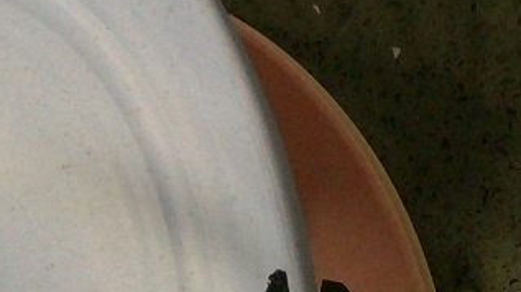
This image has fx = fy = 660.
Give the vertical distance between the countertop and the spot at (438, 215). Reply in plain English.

It's 0.0 cm up.

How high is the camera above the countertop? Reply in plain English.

It's 17.3 cm up.

